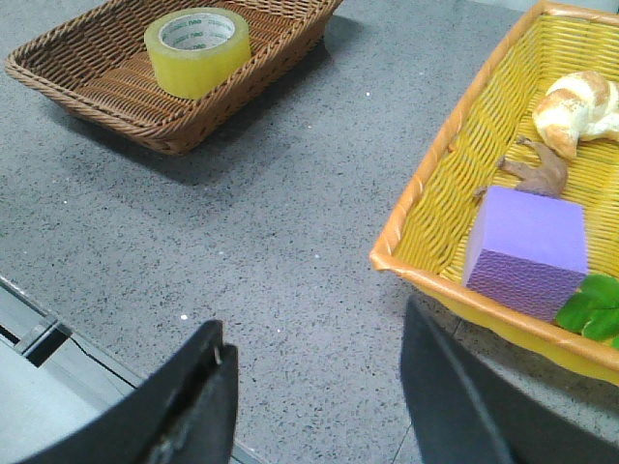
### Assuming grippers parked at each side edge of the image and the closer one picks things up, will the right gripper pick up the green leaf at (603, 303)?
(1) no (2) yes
(2) yes

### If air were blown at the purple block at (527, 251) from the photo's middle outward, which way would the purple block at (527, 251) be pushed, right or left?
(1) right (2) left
(1) right

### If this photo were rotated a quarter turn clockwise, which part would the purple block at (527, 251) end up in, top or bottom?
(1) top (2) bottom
(2) bottom

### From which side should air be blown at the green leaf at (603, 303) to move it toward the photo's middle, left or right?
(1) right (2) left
(1) right

